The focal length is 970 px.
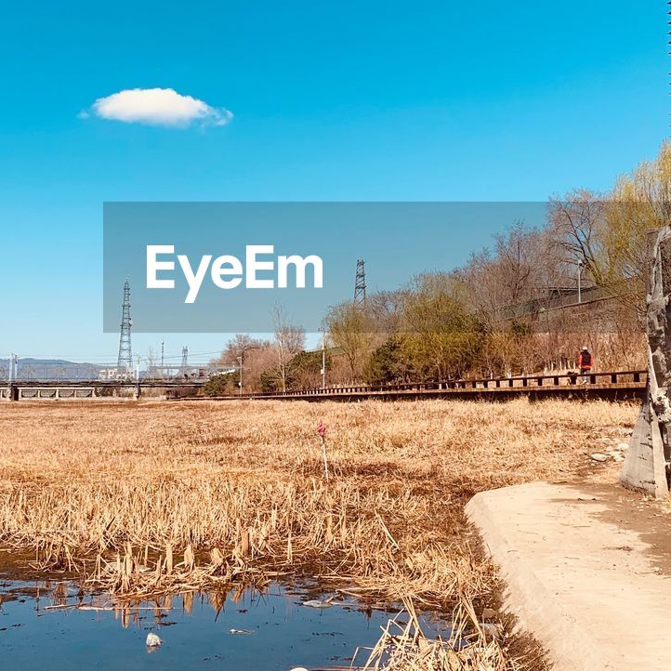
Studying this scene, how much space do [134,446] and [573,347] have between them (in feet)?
76.0

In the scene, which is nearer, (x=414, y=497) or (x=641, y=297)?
(x=414, y=497)

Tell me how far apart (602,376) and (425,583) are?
87.4ft

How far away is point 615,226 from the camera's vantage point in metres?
41.0

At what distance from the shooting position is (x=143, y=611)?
8.56m

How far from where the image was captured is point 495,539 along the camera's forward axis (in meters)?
10.1

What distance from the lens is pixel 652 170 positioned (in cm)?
4271

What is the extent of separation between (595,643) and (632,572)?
209cm

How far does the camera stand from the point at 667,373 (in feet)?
36.8

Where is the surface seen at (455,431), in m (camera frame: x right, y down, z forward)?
(2.82, 2.25, 23.40)

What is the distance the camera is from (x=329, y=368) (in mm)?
75079

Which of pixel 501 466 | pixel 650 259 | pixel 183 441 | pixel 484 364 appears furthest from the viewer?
pixel 484 364

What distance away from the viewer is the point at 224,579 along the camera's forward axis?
31.6ft

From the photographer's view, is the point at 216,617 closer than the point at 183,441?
Yes

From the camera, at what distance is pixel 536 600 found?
7.49 m

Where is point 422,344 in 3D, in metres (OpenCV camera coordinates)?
(4.57, 0.43, 52.03)

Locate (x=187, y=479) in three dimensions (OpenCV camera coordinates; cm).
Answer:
(-262, 252, 1724)

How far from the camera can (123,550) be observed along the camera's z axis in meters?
10.8

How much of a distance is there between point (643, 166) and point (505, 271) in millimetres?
24264

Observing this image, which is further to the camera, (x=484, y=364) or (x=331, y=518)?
(x=484, y=364)

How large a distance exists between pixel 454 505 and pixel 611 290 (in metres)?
28.0

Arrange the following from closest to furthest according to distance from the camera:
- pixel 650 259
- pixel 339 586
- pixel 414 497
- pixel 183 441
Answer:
pixel 339 586 < pixel 650 259 < pixel 414 497 < pixel 183 441

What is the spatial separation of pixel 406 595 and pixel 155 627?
7.39 feet
